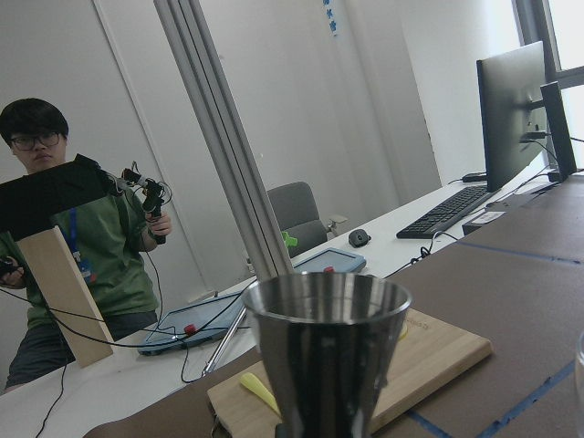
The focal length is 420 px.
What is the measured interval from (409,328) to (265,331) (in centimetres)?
45.9

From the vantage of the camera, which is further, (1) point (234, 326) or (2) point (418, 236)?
(2) point (418, 236)

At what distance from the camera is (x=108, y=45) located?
2.300 meters

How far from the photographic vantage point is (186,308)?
1.268 meters

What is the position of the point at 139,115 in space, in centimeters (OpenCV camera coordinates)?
(-86.2, -59.7, 238.8)

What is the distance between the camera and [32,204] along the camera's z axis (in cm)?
110.2

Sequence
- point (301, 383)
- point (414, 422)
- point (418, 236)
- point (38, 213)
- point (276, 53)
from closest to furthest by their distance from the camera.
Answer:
point (301, 383)
point (414, 422)
point (38, 213)
point (418, 236)
point (276, 53)

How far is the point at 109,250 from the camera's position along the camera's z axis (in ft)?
4.979

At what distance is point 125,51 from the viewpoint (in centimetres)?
234.4

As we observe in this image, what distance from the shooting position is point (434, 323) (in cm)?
60.0

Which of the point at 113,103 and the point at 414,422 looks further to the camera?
the point at 113,103

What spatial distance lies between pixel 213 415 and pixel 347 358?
0.474 metres

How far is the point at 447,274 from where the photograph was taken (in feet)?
2.525

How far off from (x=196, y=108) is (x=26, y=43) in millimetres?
2072

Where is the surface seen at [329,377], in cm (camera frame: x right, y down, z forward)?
(1.7, 7.1, 19.2)

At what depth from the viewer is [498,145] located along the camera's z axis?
3.358 ft

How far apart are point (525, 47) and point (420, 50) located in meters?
1.332

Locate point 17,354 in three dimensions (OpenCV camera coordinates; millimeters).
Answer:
(-904, 438, 1390)

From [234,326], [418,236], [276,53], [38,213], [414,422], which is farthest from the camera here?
[276,53]

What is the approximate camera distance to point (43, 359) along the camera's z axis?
1332 millimetres

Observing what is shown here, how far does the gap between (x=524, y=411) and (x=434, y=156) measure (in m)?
2.146

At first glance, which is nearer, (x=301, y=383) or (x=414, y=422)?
(x=301, y=383)

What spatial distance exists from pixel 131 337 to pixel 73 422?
37.5 centimetres
